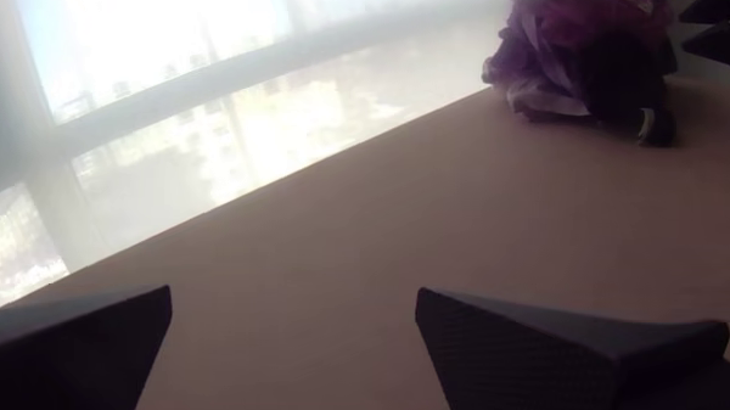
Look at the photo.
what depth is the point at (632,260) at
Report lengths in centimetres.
Approximately 26.8 centimetres.
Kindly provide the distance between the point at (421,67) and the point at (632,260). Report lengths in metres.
They're about 0.724 metres apart.
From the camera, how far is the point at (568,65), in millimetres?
485 millimetres from the camera.
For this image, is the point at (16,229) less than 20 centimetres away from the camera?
no
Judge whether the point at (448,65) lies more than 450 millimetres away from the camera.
yes
